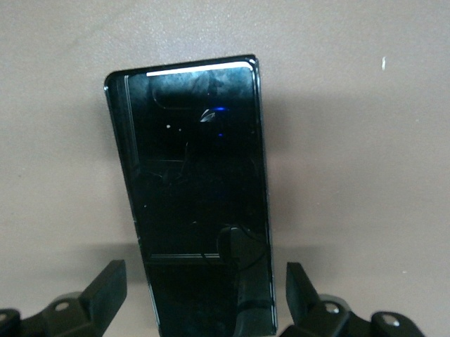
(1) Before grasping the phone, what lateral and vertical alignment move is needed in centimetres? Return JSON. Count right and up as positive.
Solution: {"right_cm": -0.4, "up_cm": 5.3}
